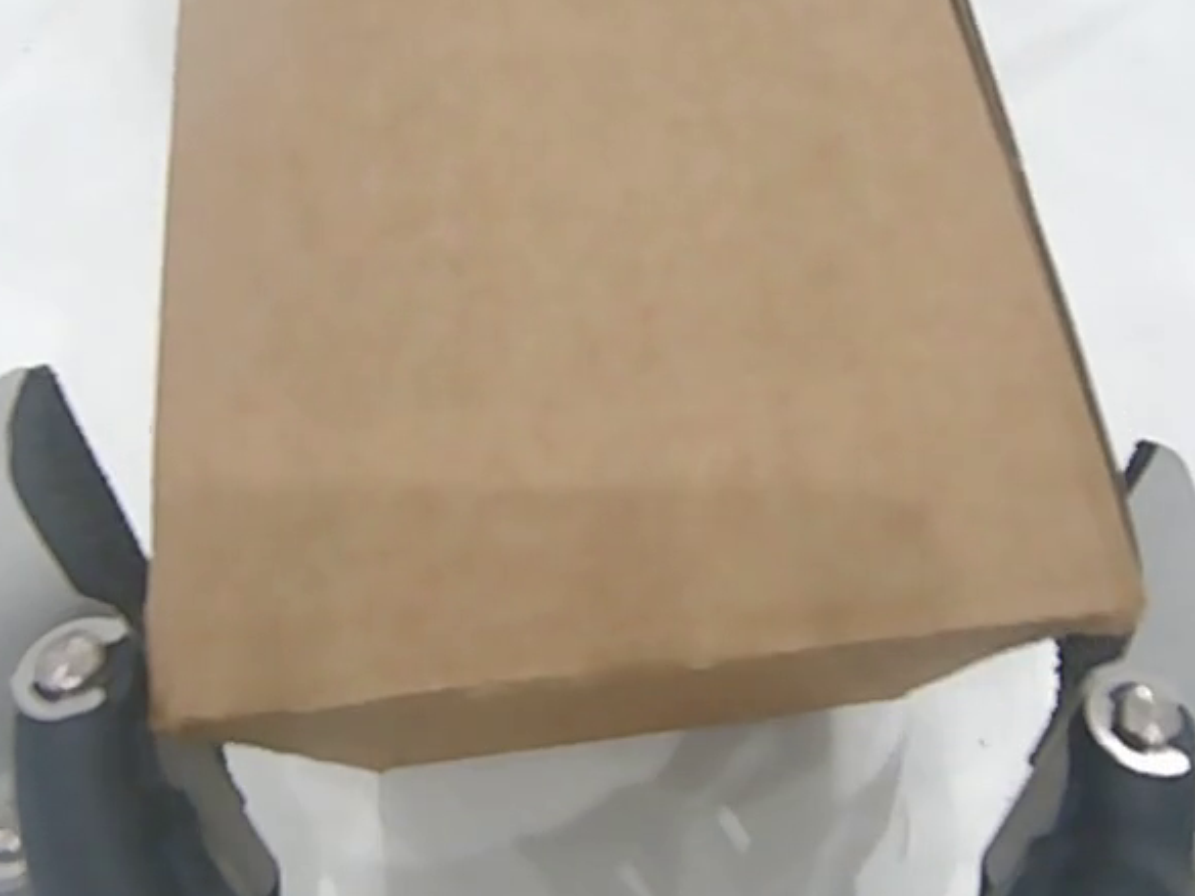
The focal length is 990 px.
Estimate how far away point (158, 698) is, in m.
0.078
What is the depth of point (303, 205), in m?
0.091
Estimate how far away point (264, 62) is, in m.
0.097
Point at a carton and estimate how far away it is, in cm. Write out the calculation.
Position in the image: (592, 293)
Endpoints: (157, 416), (1027, 192)
Size in pixels = √((1027 − 157)² + (416 − 192)²) = 898 px
True size ≈ 8.1 cm
Distance = focal length × true size / size in pixels = 990 × 8.1 / 898 = 8.9 cm
